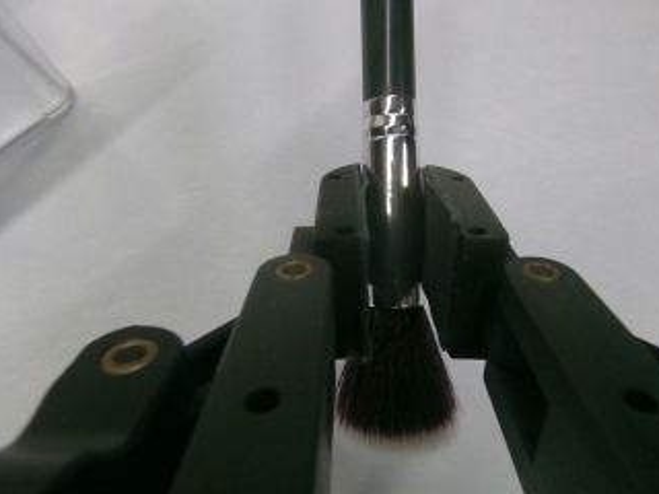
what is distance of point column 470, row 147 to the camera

16.9 cm

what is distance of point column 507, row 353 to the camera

7.7 cm

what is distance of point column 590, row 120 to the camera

17.4 cm

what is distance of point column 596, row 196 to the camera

16.5 cm

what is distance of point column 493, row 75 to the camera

17.7 cm

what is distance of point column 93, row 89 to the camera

16.5 cm

